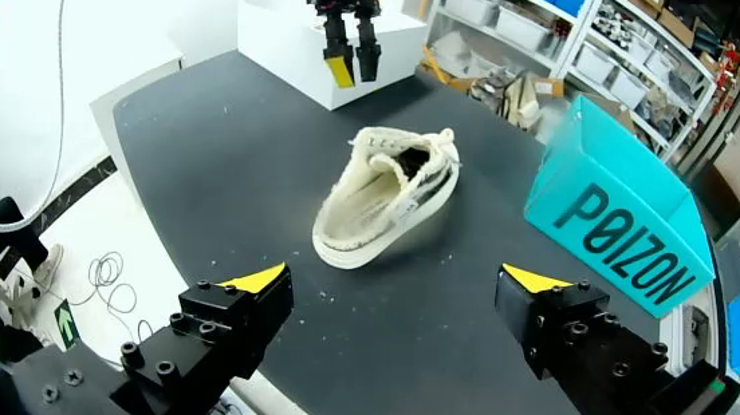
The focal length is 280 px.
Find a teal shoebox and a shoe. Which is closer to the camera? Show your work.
Teal shoebox: at (624, 209), depth ≈ 30.7 cm
Shoe: at (382, 196), depth ≈ 35.7 cm
Depths: 30.7 < 35.7
Closer to the camera: teal shoebox
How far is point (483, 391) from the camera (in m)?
0.229
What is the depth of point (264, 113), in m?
0.463
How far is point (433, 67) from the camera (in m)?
2.231
